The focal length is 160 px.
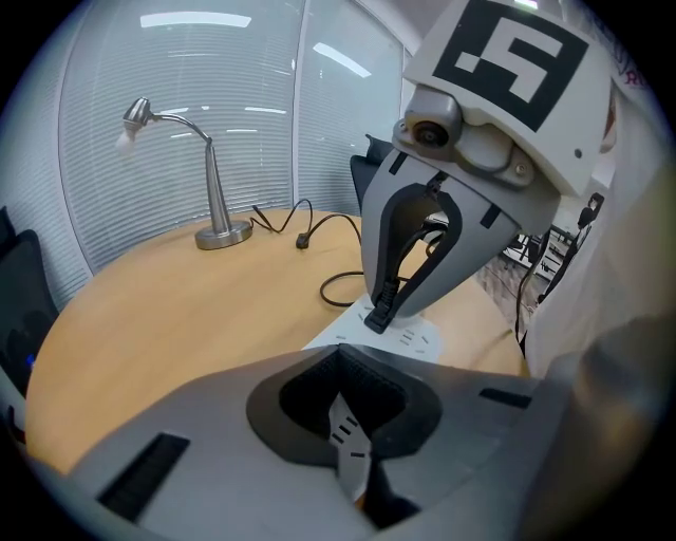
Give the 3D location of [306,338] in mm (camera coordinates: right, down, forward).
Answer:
(-29, 71, 149)

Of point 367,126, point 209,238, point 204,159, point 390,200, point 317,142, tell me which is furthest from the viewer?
point 367,126

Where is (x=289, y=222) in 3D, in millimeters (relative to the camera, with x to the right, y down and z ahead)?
(-159, -155, 522)

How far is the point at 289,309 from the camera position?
0.598 feet

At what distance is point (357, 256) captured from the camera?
312mm

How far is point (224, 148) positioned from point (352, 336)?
0.846m

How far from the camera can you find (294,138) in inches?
26.94

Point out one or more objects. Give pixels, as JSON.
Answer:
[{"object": "strip", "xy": [417, 340]}]

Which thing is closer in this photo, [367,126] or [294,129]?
[294,129]

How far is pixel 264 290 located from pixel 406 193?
8.00 inches

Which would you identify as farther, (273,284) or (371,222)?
(273,284)

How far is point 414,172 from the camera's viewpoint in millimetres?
82

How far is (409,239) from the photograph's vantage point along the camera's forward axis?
117 mm

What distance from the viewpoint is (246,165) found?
609 millimetres

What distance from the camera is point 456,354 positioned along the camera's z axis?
0.132 metres

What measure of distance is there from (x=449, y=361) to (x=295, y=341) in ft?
0.512

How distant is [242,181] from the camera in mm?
630

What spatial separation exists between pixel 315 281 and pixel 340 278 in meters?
0.039
